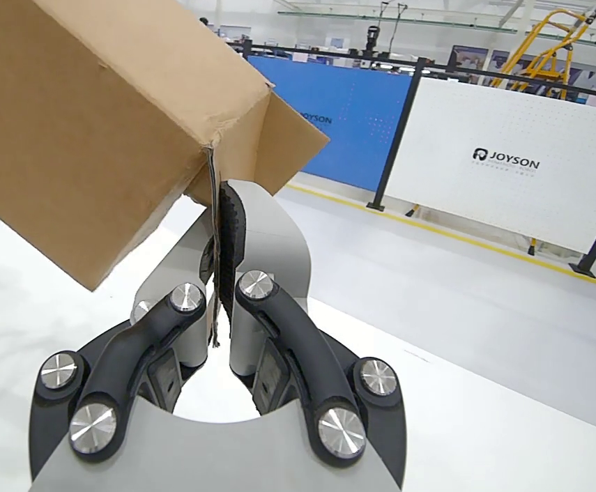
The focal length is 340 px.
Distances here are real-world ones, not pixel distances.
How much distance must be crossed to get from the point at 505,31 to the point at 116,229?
598.7 centimetres

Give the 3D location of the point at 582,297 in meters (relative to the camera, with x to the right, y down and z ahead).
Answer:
(1.570, 0.285, 2.186)

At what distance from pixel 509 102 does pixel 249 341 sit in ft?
9.048

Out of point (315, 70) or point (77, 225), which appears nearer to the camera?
point (77, 225)

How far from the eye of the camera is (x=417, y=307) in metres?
1.749

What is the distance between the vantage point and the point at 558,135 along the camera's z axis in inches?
90.82

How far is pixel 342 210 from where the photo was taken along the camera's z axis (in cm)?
263.3

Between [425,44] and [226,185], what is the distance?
5.770m

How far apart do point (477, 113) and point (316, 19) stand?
3.608 meters

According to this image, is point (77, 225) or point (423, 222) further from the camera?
point (423, 222)

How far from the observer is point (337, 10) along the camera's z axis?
15.659ft

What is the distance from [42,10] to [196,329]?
0.302 ft

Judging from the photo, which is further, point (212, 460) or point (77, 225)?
point (77, 225)

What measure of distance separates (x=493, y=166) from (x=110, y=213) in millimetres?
2802

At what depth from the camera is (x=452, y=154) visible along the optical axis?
2.536 metres

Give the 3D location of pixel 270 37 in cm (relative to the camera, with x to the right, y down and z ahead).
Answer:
(-45.2, -325.8, 502.3)

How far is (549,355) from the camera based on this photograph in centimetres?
165.8

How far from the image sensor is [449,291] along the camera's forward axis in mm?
1944

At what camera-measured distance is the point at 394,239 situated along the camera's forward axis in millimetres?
2372

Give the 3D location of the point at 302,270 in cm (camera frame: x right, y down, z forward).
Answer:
(0.0, 0.7, 9.4)

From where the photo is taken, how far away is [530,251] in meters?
2.620

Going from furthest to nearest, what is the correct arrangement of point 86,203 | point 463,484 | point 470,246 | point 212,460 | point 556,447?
1. point 470,246
2. point 556,447
3. point 463,484
4. point 86,203
5. point 212,460

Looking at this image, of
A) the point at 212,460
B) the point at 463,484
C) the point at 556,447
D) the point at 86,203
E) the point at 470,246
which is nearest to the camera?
the point at 212,460
